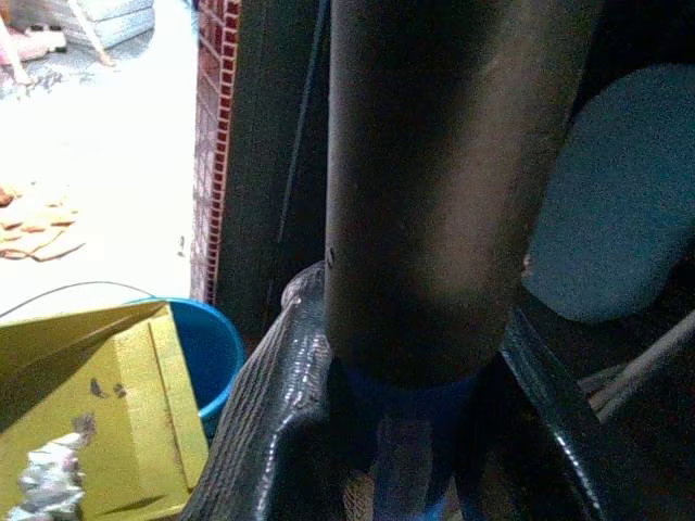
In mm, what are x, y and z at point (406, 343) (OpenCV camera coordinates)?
(7, 12, 57)

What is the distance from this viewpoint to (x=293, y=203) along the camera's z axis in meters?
0.83

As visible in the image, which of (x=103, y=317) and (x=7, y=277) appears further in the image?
(x=7, y=277)

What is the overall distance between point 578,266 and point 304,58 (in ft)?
1.84

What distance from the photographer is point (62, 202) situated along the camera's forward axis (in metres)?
1.23

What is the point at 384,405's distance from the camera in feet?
0.20

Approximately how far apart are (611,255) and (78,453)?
80.1 centimetres

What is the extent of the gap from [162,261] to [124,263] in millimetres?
92

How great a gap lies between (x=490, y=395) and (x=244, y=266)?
0.86 m

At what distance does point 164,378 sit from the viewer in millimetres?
591

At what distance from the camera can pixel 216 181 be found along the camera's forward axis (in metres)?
0.76

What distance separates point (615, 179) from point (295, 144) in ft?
1.73

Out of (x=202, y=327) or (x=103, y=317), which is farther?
(x=202, y=327)

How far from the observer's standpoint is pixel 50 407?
533 mm

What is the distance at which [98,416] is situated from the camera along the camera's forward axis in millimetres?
544

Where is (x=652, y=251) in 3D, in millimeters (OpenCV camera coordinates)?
(481, -4, 701)

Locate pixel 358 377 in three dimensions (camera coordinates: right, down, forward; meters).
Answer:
(0.001, 0.017, 0.062)

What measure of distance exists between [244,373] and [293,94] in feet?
2.25

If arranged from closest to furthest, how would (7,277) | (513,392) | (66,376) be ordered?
1. (513,392)
2. (66,376)
3. (7,277)

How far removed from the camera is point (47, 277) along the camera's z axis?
106.3cm

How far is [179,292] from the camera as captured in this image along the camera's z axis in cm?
110.8

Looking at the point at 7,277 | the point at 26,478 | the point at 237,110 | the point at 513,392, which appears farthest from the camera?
the point at 7,277

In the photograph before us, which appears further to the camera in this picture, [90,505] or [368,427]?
[90,505]
